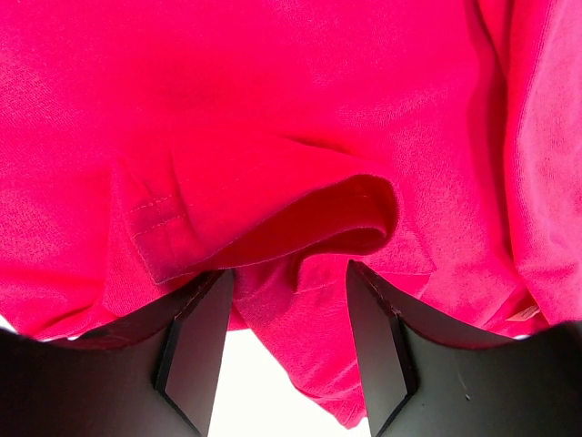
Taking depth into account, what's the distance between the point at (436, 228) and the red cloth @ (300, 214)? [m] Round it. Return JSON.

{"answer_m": 0.10}

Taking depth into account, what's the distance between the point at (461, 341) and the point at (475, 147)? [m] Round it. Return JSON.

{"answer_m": 0.13}

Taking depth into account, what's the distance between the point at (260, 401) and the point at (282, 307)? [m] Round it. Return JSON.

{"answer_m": 0.10}

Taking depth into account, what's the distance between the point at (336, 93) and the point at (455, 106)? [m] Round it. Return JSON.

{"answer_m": 0.06}

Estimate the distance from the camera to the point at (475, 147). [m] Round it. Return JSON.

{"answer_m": 0.17}

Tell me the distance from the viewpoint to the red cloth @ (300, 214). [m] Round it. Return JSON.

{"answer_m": 0.13}

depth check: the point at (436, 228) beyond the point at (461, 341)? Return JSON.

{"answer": true}

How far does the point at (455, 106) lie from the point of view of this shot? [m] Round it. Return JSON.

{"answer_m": 0.15}

